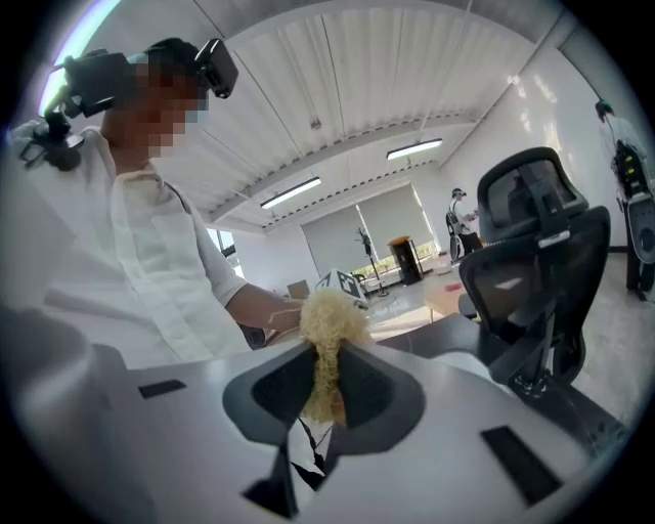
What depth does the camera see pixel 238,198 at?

242.2 centimetres

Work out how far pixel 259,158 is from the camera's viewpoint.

180.8 centimetres

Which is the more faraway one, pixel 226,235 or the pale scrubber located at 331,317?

Pixel 226,235

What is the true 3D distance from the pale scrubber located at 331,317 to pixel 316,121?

229.2 centimetres

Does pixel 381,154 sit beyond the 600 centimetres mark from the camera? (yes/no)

No

